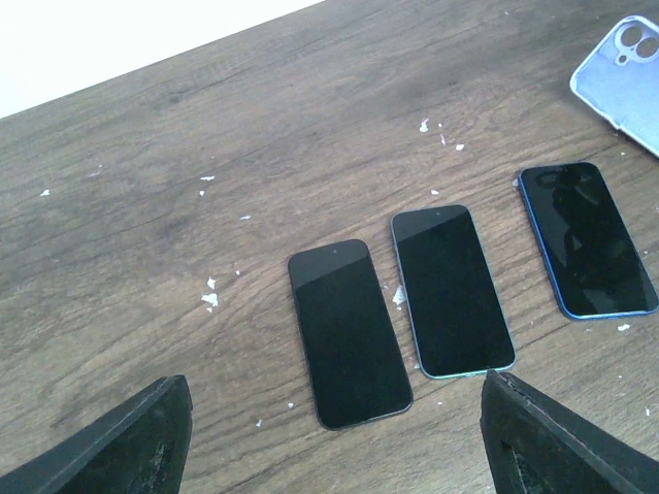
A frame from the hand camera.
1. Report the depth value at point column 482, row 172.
388 mm.
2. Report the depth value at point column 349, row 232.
372 mm.
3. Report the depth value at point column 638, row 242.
333 mm.
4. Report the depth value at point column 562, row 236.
336 mm.
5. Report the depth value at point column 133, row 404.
76 mm.
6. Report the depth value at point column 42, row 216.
425 mm.
